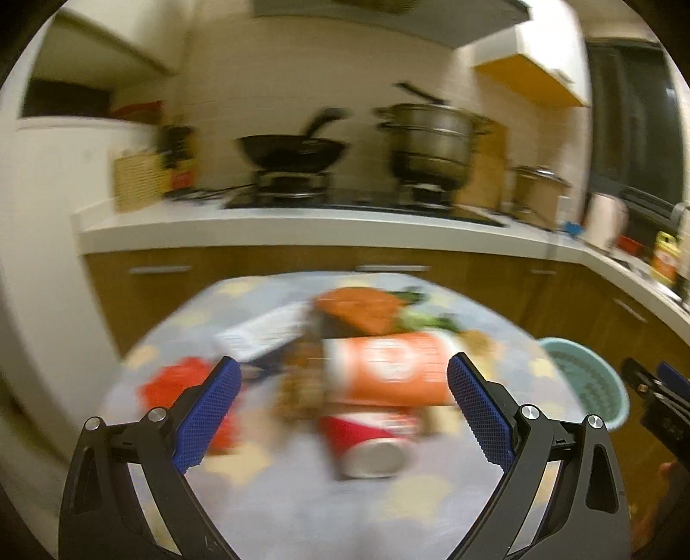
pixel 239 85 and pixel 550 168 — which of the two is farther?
pixel 550 168

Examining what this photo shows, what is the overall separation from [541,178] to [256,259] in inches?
40.46

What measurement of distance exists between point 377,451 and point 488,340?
0.209 meters

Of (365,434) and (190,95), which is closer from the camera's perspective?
(365,434)

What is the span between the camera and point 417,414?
0.701 ft

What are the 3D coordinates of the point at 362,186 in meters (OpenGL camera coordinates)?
(0.071, 0.400, -1.017)

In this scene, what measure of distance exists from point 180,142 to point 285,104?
1.346ft

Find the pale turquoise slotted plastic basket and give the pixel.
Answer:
(582,384)

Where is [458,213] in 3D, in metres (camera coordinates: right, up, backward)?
(0.315, 0.202, -0.671)

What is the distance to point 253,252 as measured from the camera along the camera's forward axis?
18.37 inches

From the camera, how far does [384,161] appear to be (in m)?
0.981

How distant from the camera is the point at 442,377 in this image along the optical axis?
0.656ft

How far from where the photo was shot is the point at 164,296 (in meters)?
0.461

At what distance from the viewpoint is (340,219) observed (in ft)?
1.517

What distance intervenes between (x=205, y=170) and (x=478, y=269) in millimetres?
993

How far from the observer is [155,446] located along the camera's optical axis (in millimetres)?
50

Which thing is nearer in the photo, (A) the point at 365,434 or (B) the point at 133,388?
(A) the point at 365,434

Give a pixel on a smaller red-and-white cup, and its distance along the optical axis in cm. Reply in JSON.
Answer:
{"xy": [371, 440], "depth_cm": 16.2}

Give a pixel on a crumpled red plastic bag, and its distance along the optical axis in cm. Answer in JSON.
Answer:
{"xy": [173, 384], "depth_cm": 17.0}

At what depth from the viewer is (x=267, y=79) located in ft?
2.436
